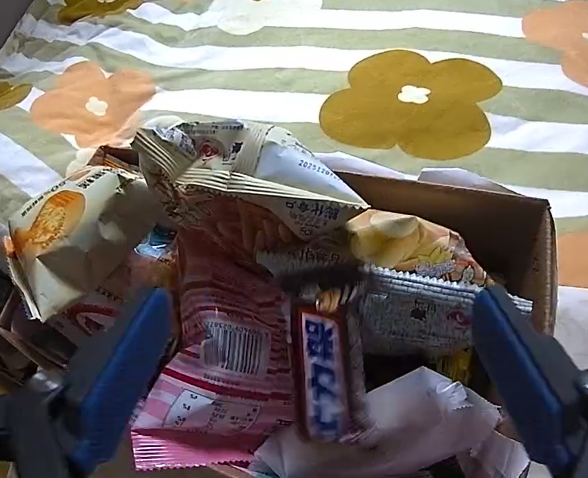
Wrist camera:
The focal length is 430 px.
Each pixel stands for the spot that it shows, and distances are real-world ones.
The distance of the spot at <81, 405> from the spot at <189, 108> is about 0.753 m.
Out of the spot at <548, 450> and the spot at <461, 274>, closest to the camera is the spot at <548, 450>.
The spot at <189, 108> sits 0.760 m from the camera.
